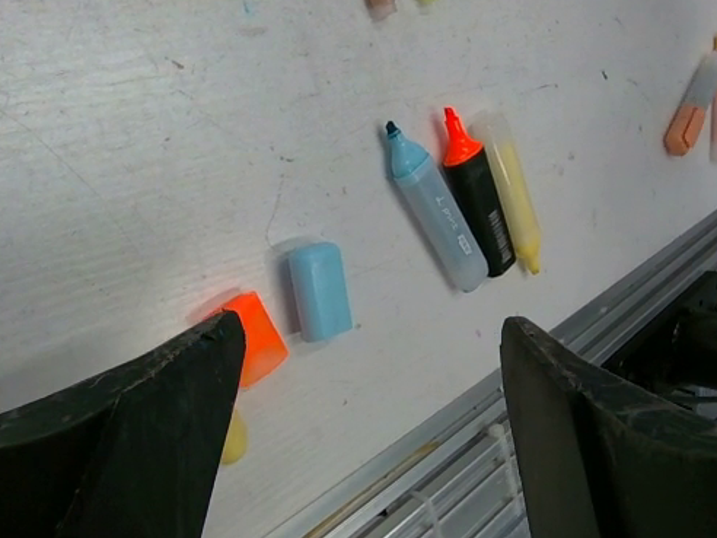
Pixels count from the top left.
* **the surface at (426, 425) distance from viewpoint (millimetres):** 318
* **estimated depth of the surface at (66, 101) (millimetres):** 199
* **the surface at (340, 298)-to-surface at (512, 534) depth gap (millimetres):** 117
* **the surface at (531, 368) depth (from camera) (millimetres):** 114
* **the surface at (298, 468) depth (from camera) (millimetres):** 266
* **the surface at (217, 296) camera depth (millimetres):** 237
